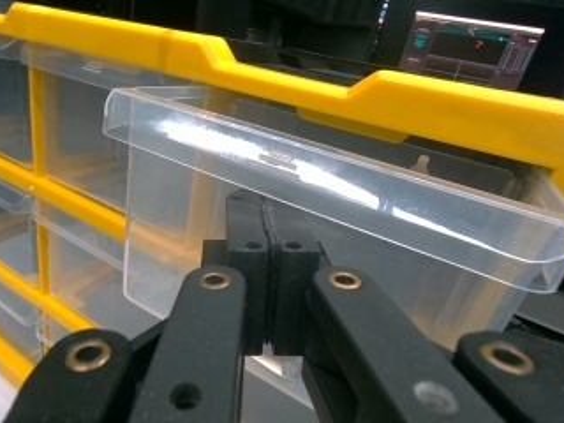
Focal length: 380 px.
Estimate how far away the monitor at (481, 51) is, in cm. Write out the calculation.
Actual span ≈ 35.3 cm
Opposite edges: (409, 39), (529, 59)
Span in the image = √((529 - 409)² + (59 - 39)²) = 122 px
Distance = focal length · actual span / span in the image = 380 · 35.3 / 122 = 110.0 cm
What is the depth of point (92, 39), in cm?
18.2
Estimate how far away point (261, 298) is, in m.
0.084
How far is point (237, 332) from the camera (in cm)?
6.0
